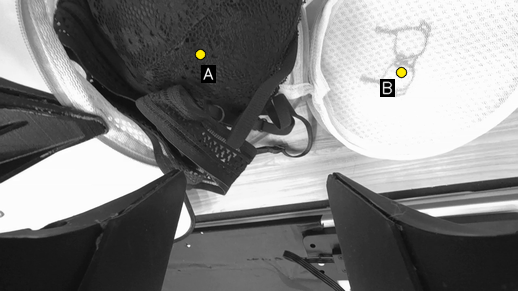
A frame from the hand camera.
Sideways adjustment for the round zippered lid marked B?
Looks like 11.6 centimetres right.
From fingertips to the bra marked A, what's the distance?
7.3 centimetres away.
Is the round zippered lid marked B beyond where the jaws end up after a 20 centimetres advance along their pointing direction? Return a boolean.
false
